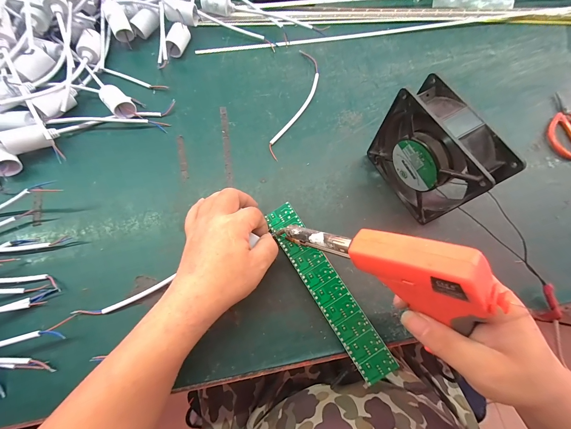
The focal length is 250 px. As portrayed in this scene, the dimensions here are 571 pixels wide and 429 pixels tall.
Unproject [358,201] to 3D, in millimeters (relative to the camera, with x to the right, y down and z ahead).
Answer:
(95, -17, 322)

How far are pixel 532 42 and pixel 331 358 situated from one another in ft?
1.965

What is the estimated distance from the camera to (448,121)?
0.717 ft

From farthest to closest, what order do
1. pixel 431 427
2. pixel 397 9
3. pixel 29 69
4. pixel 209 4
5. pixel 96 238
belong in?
pixel 397 9 > pixel 209 4 > pixel 29 69 > pixel 96 238 > pixel 431 427

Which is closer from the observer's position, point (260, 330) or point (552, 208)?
point (260, 330)

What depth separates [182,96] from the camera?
368mm

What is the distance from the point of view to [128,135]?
1.126ft

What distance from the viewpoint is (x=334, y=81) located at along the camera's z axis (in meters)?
0.388

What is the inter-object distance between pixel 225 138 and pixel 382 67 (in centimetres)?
28.0

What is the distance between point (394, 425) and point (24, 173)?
1.721 ft

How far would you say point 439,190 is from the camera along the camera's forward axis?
321 mm

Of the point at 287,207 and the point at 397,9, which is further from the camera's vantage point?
the point at 397,9

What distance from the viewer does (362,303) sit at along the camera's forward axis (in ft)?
0.933

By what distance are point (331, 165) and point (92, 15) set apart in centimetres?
45.1

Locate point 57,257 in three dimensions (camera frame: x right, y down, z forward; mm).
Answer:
(-263, 49, 286)

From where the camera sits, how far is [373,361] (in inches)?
9.71

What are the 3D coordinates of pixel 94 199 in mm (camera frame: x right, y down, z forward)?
(-241, -19, 312)

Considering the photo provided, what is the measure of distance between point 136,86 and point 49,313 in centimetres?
31.6

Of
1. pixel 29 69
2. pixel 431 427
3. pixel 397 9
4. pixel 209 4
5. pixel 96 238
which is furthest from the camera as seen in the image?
pixel 397 9

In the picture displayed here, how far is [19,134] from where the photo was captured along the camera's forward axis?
303 millimetres

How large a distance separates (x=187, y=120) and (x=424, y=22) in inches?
17.46

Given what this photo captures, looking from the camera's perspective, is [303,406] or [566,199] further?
[566,199]

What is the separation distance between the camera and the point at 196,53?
396 mm
